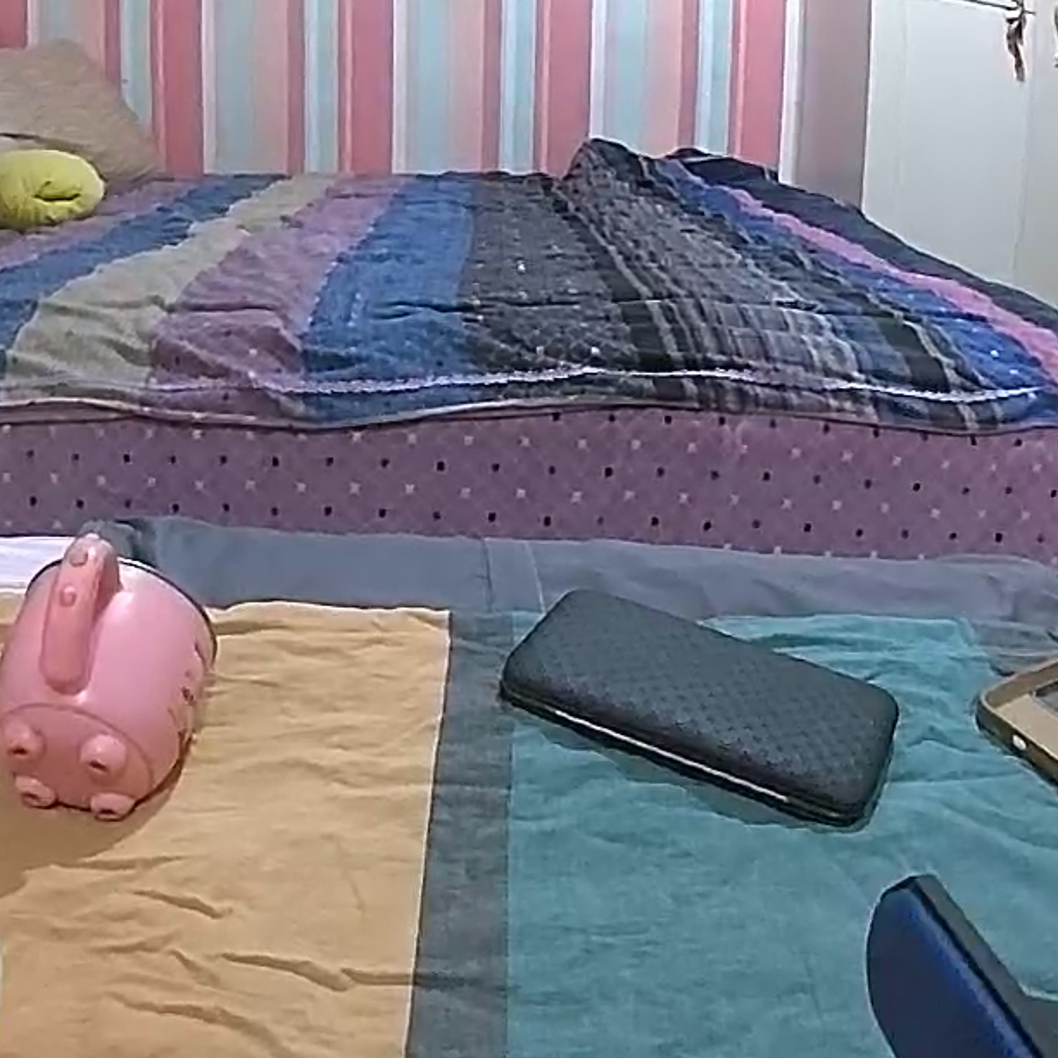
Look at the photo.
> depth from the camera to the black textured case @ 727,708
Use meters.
0.400 meters
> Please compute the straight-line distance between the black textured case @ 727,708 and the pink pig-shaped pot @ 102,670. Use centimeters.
23.1 centimeters
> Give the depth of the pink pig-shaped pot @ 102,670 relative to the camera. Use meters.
0.344 meters
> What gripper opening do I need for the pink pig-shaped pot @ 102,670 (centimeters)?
7.1 centimeters
